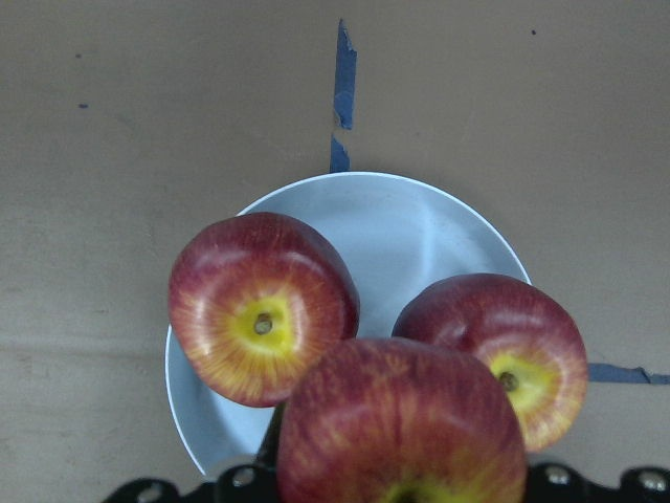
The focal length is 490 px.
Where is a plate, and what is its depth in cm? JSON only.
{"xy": [403, 235], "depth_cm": 24.3}
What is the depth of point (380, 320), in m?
0.247
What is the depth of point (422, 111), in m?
0.244
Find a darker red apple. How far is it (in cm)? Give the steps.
Position in the image: (264, 298)
Opposite edges: (190, 362), (326, 240)
Size in pixels = √((326 - 190)² + (362 - 240)²) = 183 px
Real size ≈ 6.8 cm
Depth = focal length · real size / size in pixels = 490 · 6.8 / 183 = 18.2 cm
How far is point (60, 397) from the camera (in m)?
0.246
